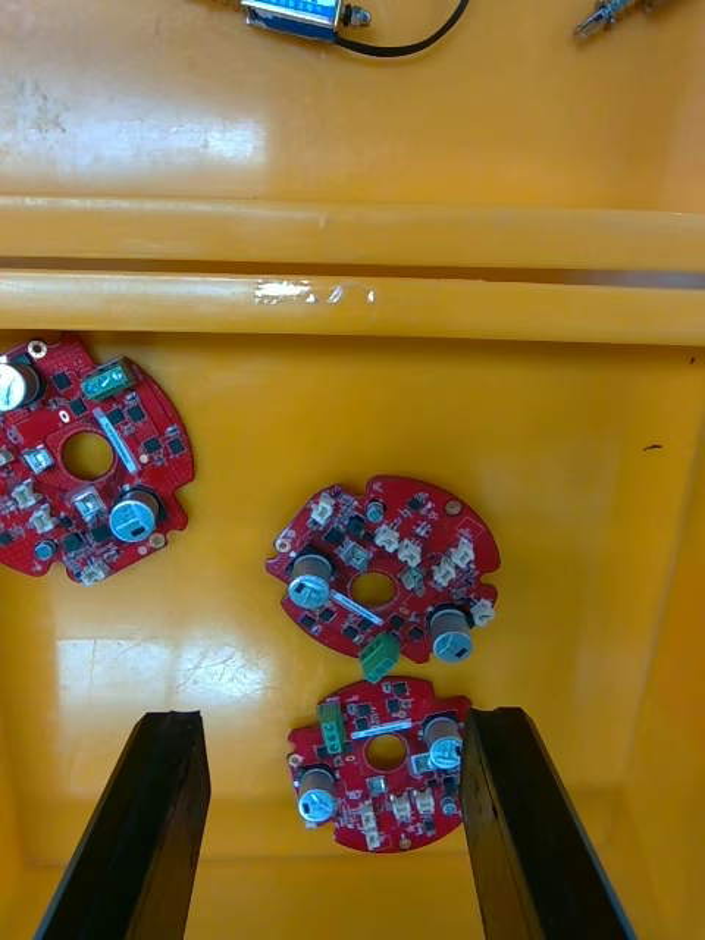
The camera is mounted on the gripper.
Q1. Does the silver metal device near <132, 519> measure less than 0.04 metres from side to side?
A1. Yep

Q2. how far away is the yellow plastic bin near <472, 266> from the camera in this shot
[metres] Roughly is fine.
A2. Depth: 0.15 metres.

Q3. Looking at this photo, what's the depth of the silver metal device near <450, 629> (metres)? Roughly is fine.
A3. It's about 0.23 metres away.

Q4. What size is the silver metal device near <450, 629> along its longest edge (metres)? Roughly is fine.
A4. About 0.02 metres, I think.

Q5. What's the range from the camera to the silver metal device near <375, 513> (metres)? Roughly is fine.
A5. About 0.22 metres from the camera.

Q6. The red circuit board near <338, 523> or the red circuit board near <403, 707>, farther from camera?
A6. My answer is the red circuit board near <403, 707>.

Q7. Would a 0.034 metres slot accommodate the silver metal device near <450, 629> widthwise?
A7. Yep

